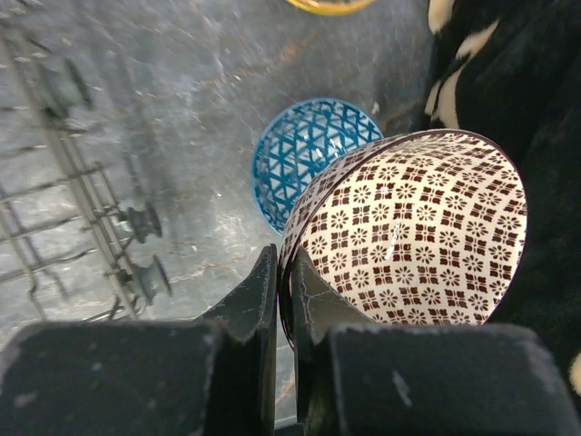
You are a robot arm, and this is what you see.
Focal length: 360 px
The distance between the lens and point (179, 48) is 28.0 centimeters.
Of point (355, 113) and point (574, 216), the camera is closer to point (574, 216).
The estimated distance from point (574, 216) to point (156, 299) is 31.0 centimeters.
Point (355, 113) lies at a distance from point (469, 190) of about 15.9 centimeters.
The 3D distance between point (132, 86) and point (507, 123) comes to 27.1 centimeters.
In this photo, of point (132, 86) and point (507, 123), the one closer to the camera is point (507, 123).
